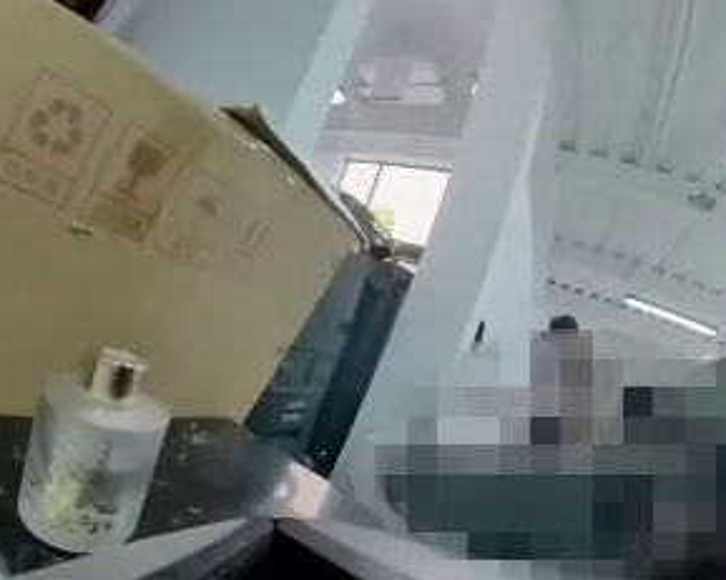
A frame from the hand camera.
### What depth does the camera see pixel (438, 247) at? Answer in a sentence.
That's 140 centimetres.

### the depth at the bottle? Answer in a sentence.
The depth is 13 centimetres.

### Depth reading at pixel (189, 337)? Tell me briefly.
Close to 31 centimetres.

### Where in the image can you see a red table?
I don't see a red table.

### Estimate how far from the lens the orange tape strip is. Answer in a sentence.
I can't find the orange tape strip in this picture.

